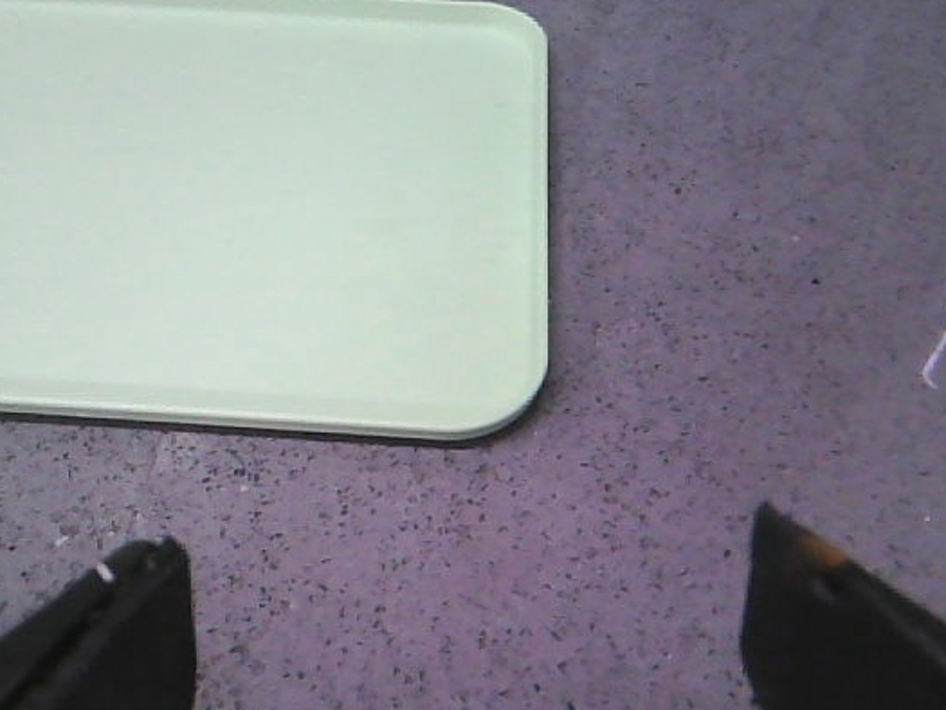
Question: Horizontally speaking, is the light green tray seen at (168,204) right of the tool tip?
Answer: no

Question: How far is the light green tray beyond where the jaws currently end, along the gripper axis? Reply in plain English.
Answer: The axial distance from the jaws to the light green tray is 0.272m.

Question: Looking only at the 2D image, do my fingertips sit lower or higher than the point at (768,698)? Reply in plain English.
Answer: In the 2D image, the fingertips appear higher than the point at (768,698).

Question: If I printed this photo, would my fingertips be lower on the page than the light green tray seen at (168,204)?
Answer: Yes.

